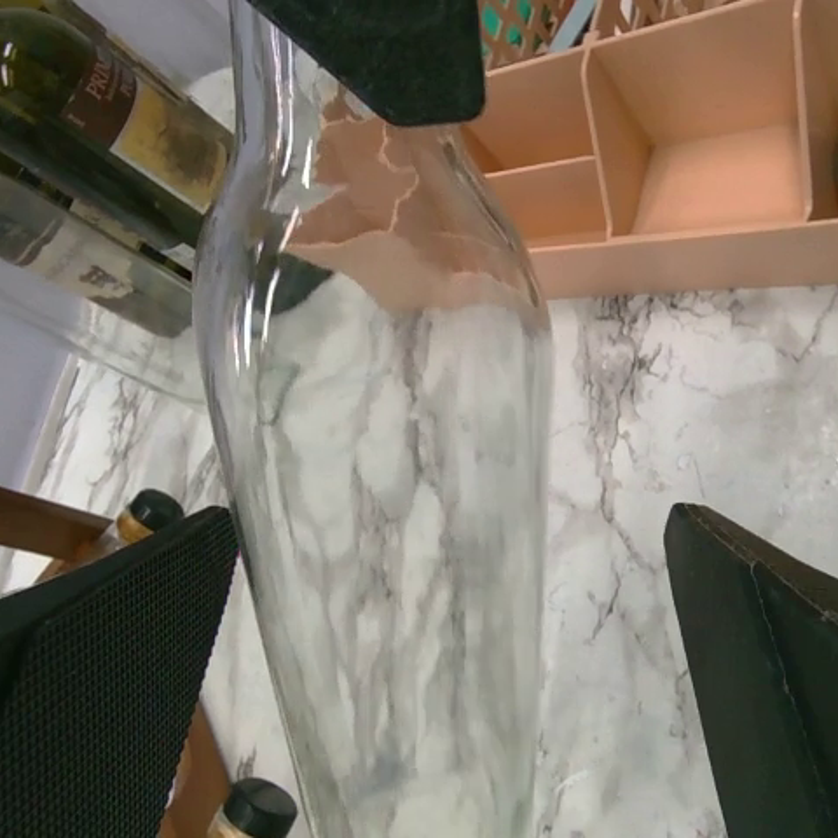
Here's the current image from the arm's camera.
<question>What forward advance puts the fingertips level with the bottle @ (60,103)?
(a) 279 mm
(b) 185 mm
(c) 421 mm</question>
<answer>(a) 279 mm</answer>
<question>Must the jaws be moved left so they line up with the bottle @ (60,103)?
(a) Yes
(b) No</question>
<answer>(a) Yes</answer>
